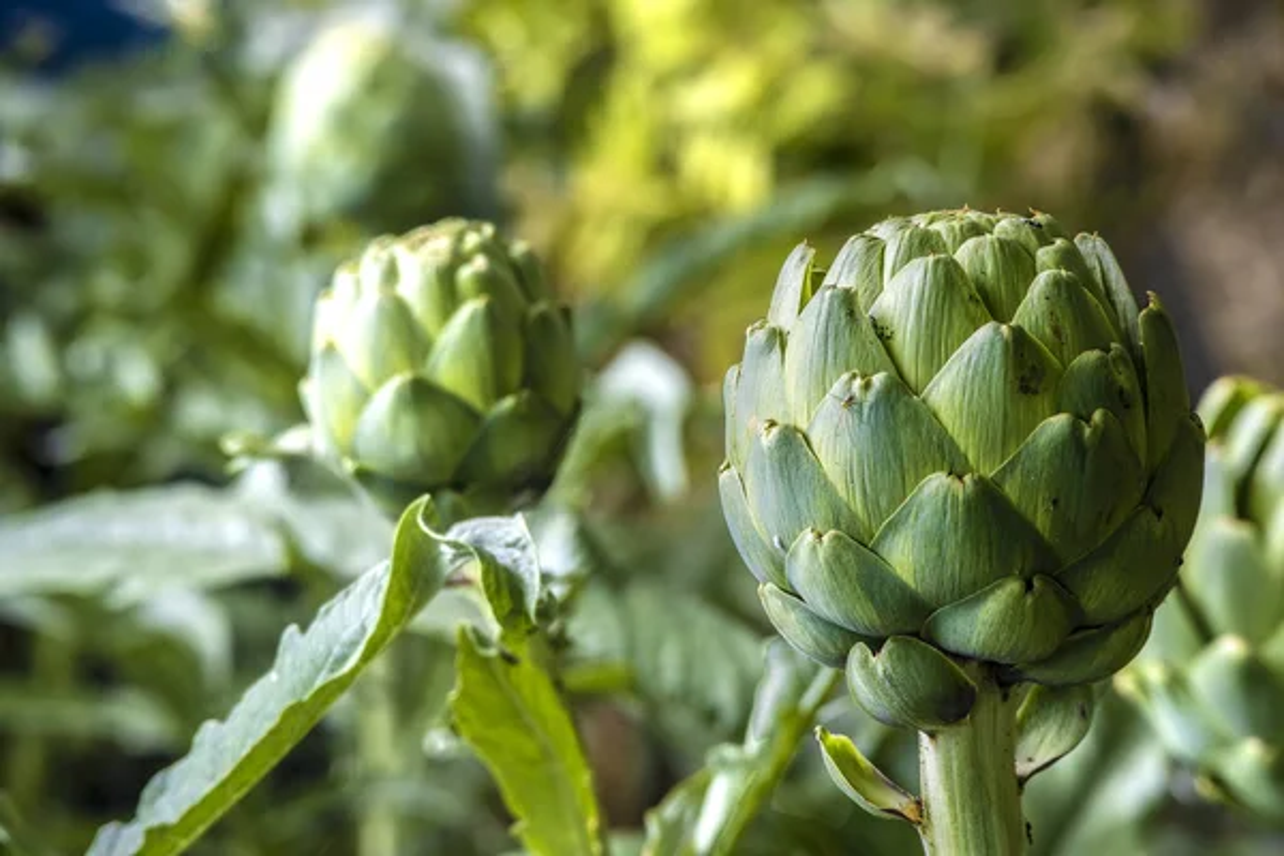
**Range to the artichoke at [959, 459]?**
approximately 45.1 centimeters

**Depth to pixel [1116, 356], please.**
approximately 45.6 centimeters

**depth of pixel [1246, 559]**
approximately 61.5 centimeters

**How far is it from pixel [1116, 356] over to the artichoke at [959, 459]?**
approximately 3.9 centimeters

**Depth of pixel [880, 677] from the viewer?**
approximately 46.4 centimeters

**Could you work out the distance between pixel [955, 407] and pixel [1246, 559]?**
approximately 19.9 centimeters

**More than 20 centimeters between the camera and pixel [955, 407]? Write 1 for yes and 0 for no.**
1

